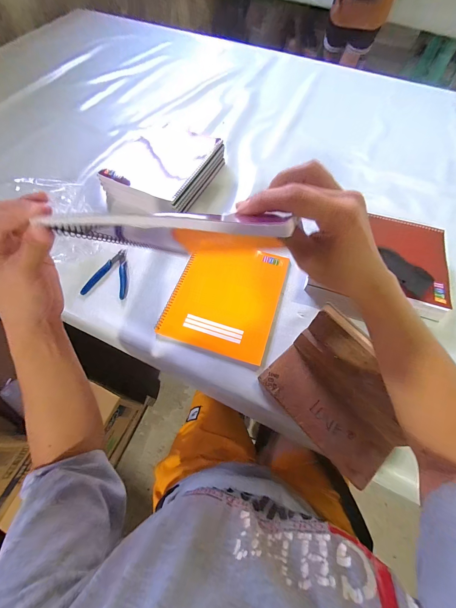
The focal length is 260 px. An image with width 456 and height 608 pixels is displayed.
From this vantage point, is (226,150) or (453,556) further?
(226,150)

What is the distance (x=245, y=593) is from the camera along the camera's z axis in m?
0.183

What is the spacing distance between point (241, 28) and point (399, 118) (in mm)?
1907

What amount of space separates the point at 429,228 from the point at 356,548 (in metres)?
0.582

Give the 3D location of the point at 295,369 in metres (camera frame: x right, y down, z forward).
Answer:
(0.112, 0.110, 0.433)

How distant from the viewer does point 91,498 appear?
0.834 feet

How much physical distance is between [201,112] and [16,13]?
3.205 feet

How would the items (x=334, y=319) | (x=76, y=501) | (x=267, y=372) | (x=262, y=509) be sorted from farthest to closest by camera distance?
(x=267, y=372)
(x=334, y=319)
(x=262, y=509)
(x=76, y=501)

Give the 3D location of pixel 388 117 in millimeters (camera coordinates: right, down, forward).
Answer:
(493, -573, 808)

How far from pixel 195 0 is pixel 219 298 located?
7.776ft

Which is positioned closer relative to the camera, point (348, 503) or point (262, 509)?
point (262, 509)

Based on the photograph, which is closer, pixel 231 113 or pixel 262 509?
pixel 262 509

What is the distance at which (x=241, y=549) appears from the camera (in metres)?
0.214

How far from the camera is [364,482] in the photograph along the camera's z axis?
36.1 centimetres

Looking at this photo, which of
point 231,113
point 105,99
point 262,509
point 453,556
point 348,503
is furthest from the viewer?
point 105,99

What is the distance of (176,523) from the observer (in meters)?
0.234

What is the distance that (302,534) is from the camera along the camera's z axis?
9.42 inches

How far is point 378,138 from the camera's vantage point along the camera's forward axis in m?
0.770

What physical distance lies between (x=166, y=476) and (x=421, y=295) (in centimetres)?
58.3

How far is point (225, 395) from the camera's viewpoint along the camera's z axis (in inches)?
17.83

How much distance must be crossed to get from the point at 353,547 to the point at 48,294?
0.355 metres

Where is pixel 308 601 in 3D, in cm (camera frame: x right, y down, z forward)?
(5.7, 20.9, 18.0)

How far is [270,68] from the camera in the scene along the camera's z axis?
92.1 centimetres
